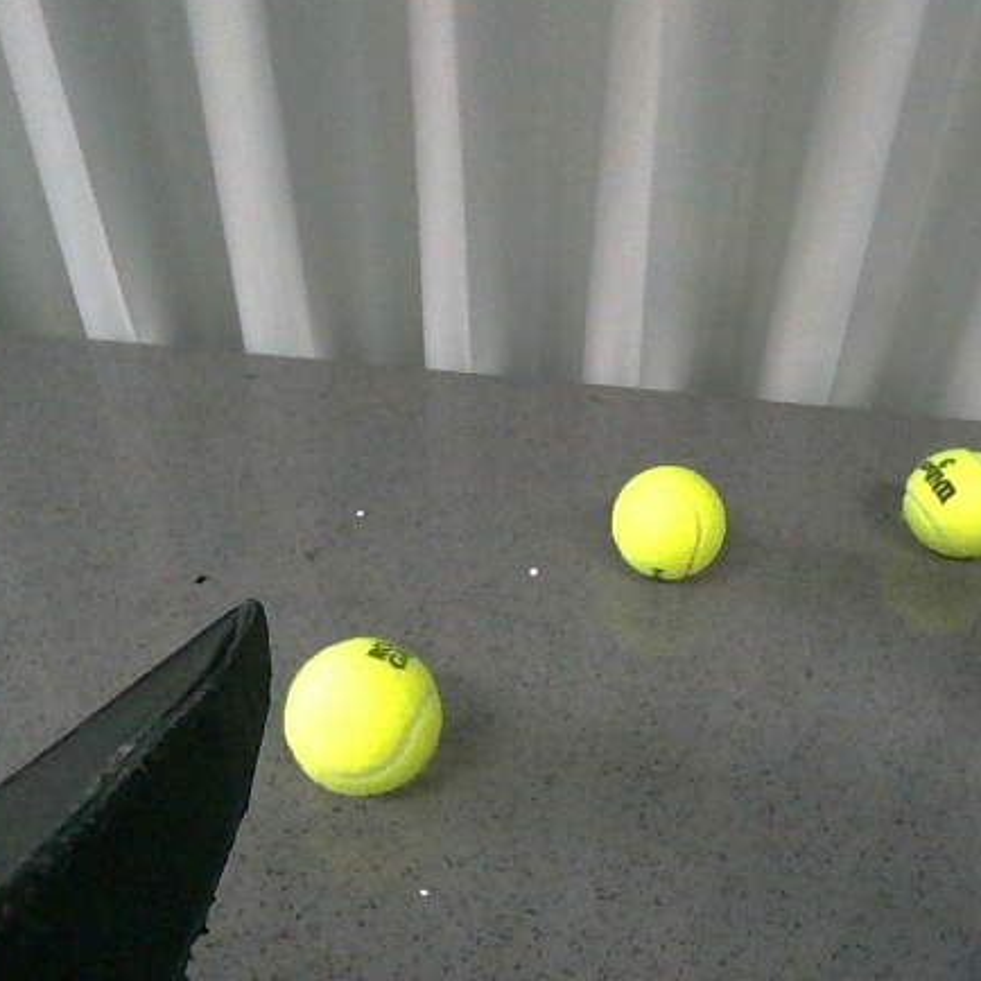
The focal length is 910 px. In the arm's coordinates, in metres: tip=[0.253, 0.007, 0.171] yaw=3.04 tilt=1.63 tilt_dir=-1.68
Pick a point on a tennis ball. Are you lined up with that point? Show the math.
Tennis ball: pixel (365, 710)
Spot straight below the gripper: below the image
Gap right in the image ≈ -0.077 m
Gap up in the image ≈ 0.204 m
Image right, in the arm's axes = (cos(yaw), sin(yaw)) = (cos(3.04), sin(3.04)) = (-0.995, 0.101)
Image up, in the arm's axes = (-sin(yaw), cos(yaw)) = (-0.101, -0.995)
Move = gap right × image right + gap up × image up = -0.077 × (-0.995, 0.101) + 0.204 × (-0.101, -0.995) = (0.056, -0.211) m
New position = tip + move = (0.253, 0.007) + (0.056, -0.211) = (0.309, -0.204) m
Distance to move = √(0.056² + (-0.211)²) = 0.218 m
Lined up (within 0.02 m)? 0.218 ≥ 0.02, so no
